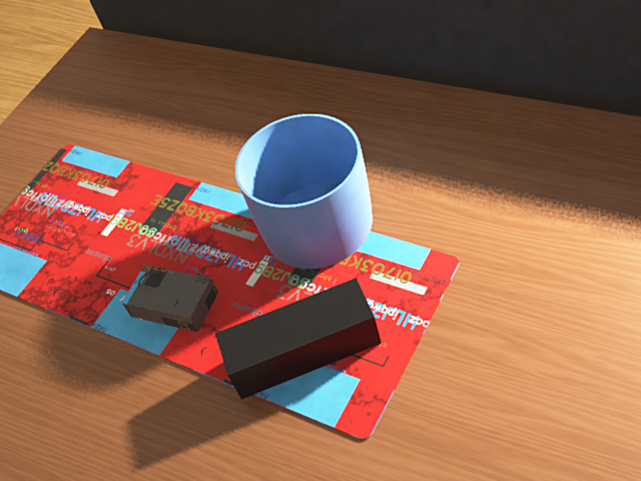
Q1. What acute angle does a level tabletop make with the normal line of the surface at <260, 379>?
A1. around 0 deg

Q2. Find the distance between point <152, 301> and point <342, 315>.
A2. around 25.3 cm

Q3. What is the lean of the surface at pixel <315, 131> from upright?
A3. around 0 deg

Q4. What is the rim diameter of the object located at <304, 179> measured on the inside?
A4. around 14.8 cm

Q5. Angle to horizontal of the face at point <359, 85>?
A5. around 0 deg

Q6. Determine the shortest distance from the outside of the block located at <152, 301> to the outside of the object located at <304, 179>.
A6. around 8.3 cm

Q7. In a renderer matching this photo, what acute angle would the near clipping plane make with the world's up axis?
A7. around 50 deg

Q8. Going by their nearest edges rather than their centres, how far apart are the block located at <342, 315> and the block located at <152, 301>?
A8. around 6.0 cm

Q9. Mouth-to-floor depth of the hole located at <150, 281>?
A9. around 0.4 cm

